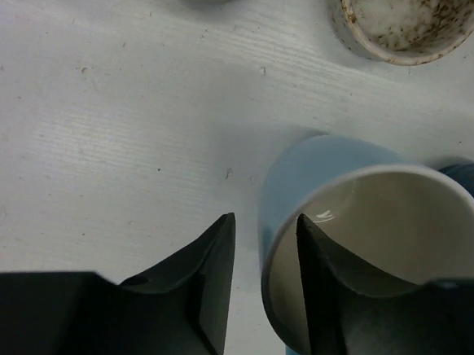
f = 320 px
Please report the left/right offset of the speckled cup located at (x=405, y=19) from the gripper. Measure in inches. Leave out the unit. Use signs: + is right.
3.1

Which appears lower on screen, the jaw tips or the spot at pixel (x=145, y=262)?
the spot at pixel (x=145, y=262)

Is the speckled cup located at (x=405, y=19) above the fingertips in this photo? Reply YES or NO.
YES

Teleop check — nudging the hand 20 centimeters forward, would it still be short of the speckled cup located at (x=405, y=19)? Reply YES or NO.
NO

